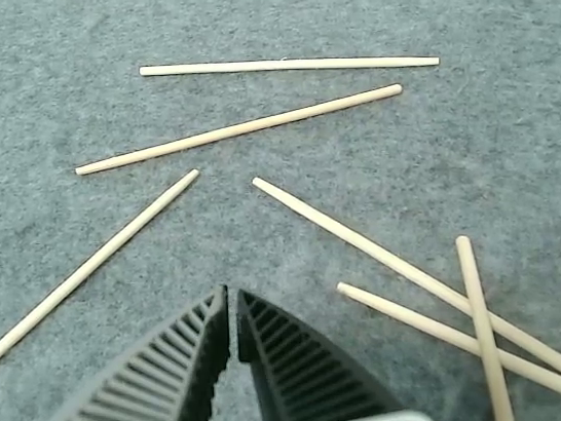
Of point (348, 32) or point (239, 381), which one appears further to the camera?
point (348, 32)

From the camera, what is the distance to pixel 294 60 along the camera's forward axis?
8.86 inches

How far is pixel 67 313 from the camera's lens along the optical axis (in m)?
0.168

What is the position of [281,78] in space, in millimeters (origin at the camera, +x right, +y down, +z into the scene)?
(0, -62, 219)

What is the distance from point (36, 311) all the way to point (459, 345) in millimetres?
148

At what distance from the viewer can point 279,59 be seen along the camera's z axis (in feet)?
0.739

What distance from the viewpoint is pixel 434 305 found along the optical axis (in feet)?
0.543

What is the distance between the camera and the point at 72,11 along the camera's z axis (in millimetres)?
252

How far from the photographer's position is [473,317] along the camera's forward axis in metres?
0.162

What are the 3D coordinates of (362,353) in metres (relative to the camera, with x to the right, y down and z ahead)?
(0.028, 0.048, 0.159)

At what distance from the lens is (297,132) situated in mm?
202

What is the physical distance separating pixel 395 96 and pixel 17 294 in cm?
17.4

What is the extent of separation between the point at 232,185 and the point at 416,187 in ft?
0.242

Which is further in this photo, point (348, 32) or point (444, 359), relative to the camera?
point (348, 32)

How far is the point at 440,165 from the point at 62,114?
0.557ft

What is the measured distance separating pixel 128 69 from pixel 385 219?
0.470 feet

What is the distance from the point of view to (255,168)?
19.4cm

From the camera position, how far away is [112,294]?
0.171 meters

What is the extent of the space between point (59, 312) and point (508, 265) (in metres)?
0.164

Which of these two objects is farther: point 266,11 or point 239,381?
point 266,11

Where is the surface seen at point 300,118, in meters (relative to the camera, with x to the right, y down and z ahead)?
(0.009, -0.040, 0.205)
